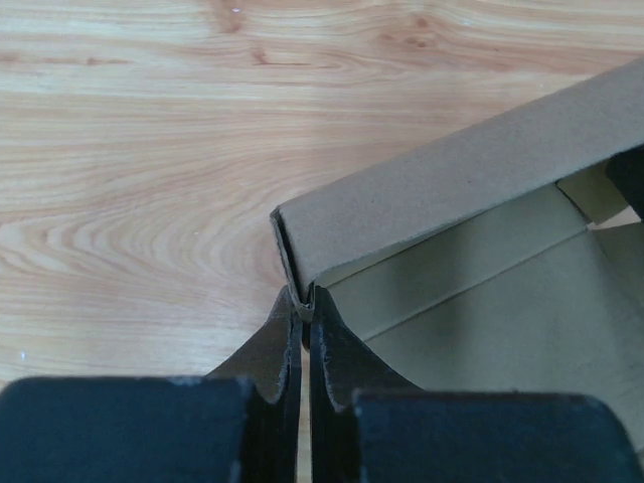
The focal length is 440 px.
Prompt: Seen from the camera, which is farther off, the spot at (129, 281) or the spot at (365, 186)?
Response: I think the spot at (129, 281).

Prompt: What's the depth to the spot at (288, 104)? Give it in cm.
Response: Roughly 19.6 cm.

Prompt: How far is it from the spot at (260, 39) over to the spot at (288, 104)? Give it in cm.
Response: ~3.5 cm

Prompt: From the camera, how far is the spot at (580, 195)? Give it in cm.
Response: Roughly 18.8 cm.

